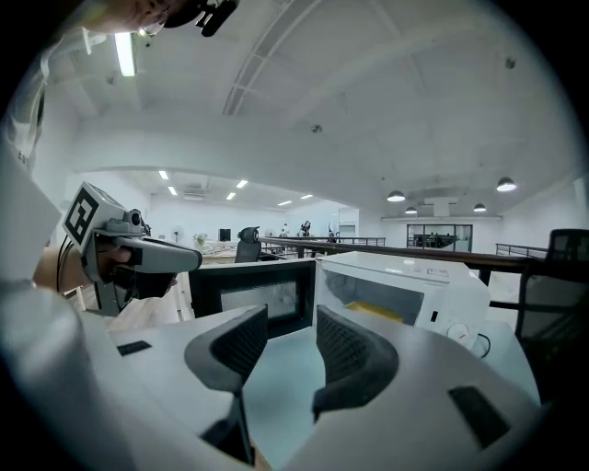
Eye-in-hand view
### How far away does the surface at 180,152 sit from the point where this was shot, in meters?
1.700 m

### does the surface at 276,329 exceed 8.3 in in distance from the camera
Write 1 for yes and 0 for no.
1

